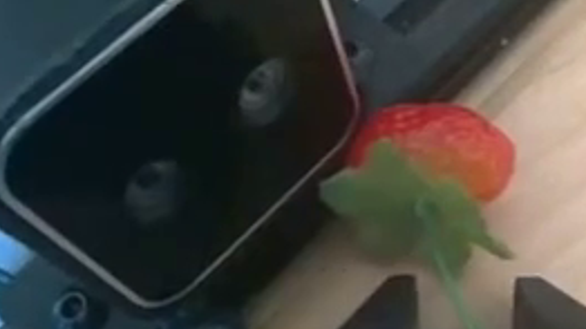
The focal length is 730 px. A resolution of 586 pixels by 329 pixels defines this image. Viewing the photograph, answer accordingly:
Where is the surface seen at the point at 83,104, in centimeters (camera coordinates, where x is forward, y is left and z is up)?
(7.4, 2.0, 0.6)

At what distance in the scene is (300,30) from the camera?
0.291 feet

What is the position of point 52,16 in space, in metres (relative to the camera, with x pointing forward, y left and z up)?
(0.072, 0.022, 0.014)

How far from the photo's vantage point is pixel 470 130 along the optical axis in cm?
10.4

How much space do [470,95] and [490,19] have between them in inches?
0.58

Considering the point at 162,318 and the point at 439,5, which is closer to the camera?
the point at 162,318

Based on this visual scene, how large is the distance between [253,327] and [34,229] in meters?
0.05

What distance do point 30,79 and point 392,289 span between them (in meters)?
0.06

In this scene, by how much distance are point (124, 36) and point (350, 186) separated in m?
0.04

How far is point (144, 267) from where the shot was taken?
93mm

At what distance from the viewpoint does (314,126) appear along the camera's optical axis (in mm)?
101

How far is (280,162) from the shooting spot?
10.0cm

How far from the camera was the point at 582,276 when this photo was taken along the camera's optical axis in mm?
107

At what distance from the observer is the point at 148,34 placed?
74 mm

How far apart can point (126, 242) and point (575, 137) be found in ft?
0.24

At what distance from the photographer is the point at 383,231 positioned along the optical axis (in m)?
0.11

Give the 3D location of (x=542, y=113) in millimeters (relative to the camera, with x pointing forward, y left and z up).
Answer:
(122, -43, 9)

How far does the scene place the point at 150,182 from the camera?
86 mm
